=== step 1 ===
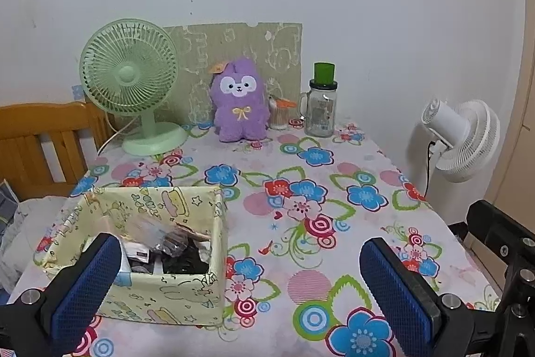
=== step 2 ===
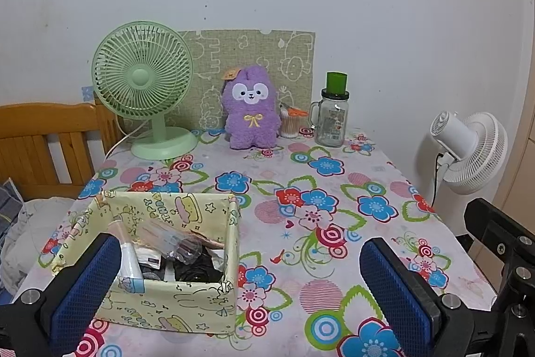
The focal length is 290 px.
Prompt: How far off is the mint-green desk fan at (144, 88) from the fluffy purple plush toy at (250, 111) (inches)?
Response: About 10.5 inches.

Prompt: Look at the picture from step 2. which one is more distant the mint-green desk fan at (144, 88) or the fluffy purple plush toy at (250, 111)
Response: the fluffy purple plush toy

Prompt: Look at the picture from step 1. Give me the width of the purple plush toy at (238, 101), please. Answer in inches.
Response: I'd estimate 5.2 inches.

